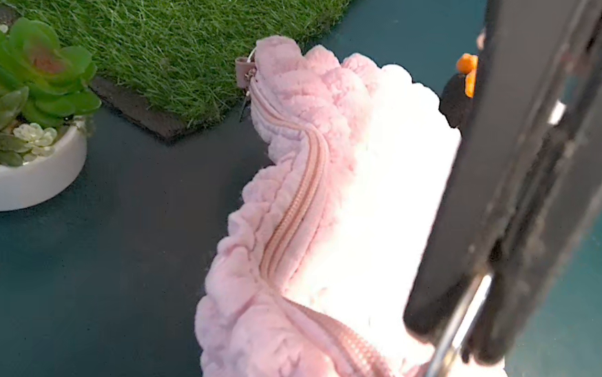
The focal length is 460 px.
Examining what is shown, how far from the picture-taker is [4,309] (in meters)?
0.24

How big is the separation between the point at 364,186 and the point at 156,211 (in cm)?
14.9

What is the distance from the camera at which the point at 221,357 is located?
135 millimetres

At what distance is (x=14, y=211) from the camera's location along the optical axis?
26.2 cm

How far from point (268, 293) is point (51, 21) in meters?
0.28

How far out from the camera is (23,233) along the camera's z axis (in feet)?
0.84

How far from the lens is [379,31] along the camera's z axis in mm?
419

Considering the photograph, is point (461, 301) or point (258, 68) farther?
point (258, 68)

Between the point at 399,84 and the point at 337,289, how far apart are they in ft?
0.33

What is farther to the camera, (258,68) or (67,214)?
(67,214)

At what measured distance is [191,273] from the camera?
0.855ft

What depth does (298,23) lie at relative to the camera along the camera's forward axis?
38.7 centimetres

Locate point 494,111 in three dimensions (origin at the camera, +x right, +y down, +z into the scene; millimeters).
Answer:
(26, -10, 59)

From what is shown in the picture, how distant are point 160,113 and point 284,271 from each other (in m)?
0.20

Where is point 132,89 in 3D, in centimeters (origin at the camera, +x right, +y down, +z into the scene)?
(-10.3, -5.7, 31.9)

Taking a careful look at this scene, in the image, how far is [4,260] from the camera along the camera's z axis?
0.25m

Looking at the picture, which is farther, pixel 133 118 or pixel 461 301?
pixel 133 118
